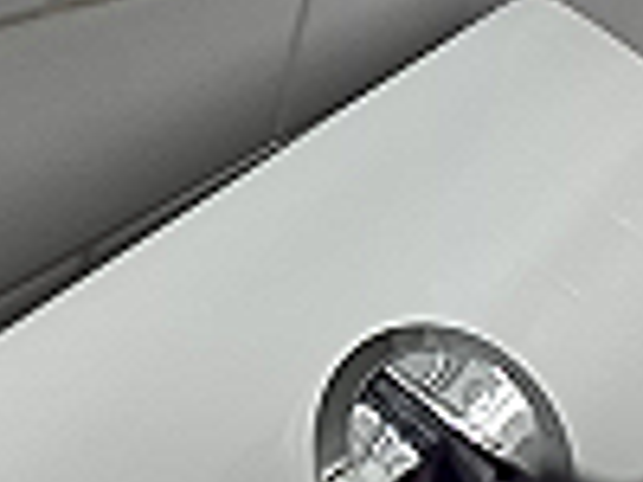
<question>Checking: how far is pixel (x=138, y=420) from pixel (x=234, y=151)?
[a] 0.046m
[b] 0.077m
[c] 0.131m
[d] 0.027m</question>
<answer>c</answer>
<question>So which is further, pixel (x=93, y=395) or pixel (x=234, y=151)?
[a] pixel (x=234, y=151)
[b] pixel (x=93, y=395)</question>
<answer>a</answer>
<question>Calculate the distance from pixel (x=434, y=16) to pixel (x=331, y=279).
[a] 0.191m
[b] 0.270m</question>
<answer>a</answer>
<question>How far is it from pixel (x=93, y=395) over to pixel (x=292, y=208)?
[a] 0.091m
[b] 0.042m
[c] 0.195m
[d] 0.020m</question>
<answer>a</answer>
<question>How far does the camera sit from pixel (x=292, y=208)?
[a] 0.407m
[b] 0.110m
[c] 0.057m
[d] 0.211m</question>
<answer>d</answer>
